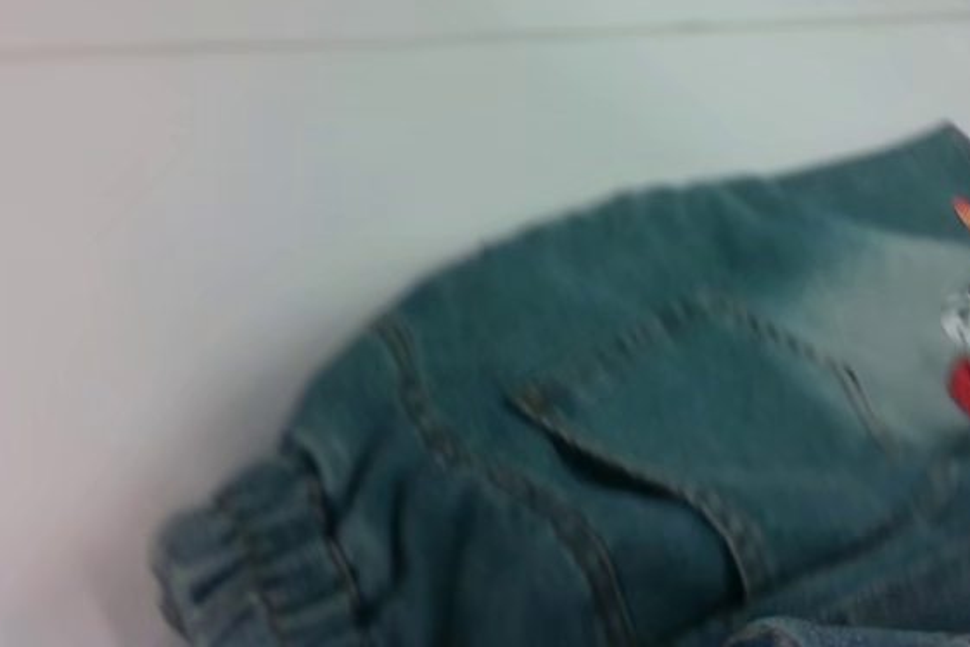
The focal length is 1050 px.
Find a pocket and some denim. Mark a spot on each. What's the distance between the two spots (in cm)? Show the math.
Pocket: at (708, 409), depth ≈ 35.2 cm
Denim: at (666, 421), depth ≈ 33.9 cm
Gap in the image plane ≈ 1.6 cm
Depth gap = 35.2 - 33.9 = 1.3 cm
Straight-line distance = √(gap in the image plane² + depth gap²) = √(1.6² + 1.3²) = 2.1 cm
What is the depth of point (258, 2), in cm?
46.3
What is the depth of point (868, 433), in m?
0.374
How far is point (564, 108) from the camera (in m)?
0.486
